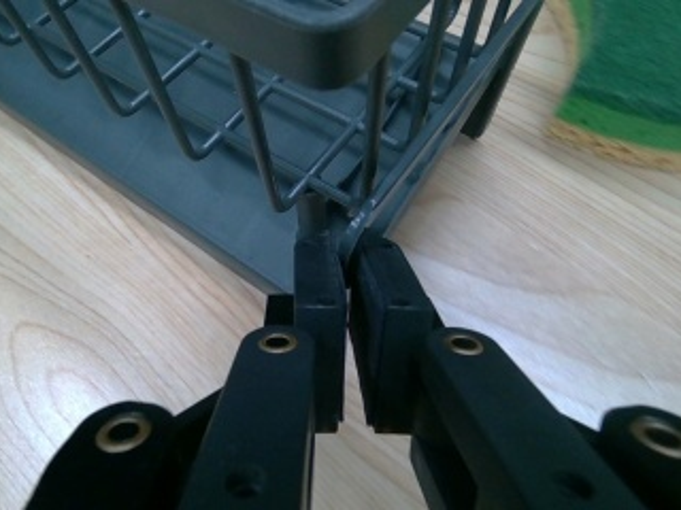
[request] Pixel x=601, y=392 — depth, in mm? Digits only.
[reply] 133
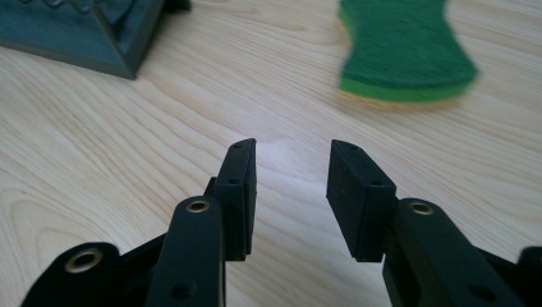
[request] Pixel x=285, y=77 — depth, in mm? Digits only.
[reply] 201
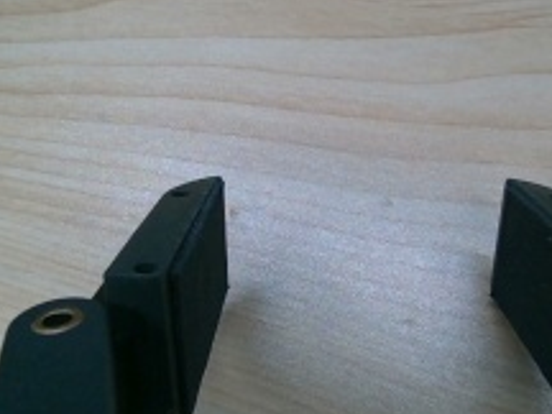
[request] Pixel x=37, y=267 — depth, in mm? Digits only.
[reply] 125
